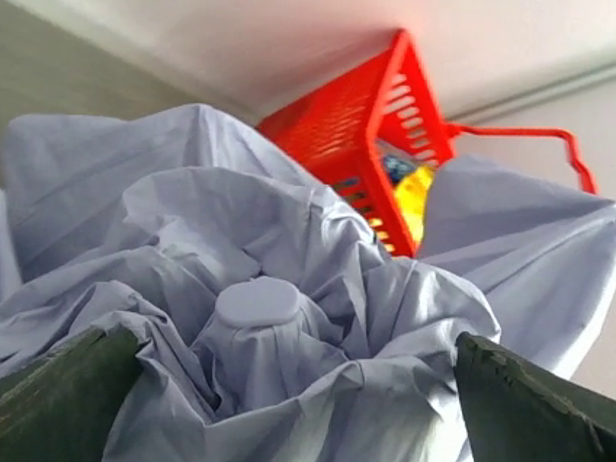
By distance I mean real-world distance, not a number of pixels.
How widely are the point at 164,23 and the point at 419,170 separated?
1.068 ft

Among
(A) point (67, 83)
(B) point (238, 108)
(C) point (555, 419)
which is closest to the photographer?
(C) point (555, 419)

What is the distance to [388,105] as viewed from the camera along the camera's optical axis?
0.77m

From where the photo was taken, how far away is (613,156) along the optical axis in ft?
2.77

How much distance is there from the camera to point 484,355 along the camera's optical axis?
12.4cm

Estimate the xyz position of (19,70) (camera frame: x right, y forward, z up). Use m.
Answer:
(-0.238, 0.474, 0.132)

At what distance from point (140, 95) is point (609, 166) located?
0.67m

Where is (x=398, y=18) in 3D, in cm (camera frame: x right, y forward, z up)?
(10.7, 68.9, 25.0)

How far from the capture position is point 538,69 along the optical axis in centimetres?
85.9

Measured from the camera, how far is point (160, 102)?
2.067 ft

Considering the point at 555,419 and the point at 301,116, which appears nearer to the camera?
the point at 555,419

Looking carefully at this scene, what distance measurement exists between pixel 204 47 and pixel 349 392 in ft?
1.98

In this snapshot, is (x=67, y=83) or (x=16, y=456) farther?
(x=67, y=83)

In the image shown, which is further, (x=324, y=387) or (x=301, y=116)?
(x=301, y=116)

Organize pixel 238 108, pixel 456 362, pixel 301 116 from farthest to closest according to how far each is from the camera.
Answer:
pixel 238 108 → pixel 301 116 → pixel 456 362

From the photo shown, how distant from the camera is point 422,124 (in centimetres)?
77.1

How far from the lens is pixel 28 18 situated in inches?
19.57

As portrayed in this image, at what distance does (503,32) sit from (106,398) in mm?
750

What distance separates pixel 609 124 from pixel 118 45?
693 mm

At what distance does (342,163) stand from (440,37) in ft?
1.10

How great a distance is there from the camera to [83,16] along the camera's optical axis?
559 millimetres

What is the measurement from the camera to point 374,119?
19.92 inches

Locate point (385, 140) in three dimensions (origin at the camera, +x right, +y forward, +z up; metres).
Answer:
(0.105, 0.787, 0.122)
